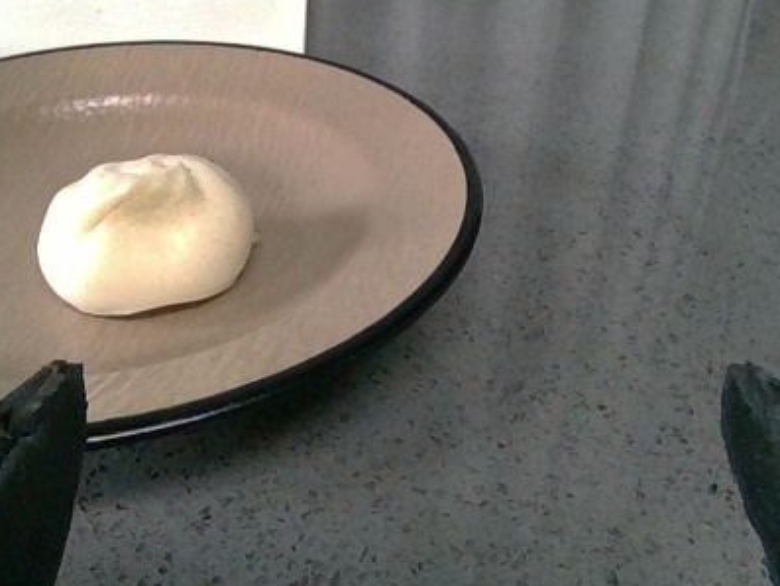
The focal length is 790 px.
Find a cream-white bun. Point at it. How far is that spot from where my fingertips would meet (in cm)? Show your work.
Where the fingertips would meet: at (386, 386), depth ≈ 10.0 cm
Cream-white bun: at (152, 231), depth ≈ 20.9 cm
Forward = object depth − fingertip depth = 20.9 − 10.0 = 10.9 cm
Right of the fingertips ≈ -5.4 cm
Down from the fingertips ≈ -1.7 cm
Total distance = √(forward² + right² + down²) = √(10.9² + (-5.4)² + (-1.7)²) = 12.3 cm
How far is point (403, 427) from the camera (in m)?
0.211
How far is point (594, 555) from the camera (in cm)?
17.7
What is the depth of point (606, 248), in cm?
29.0
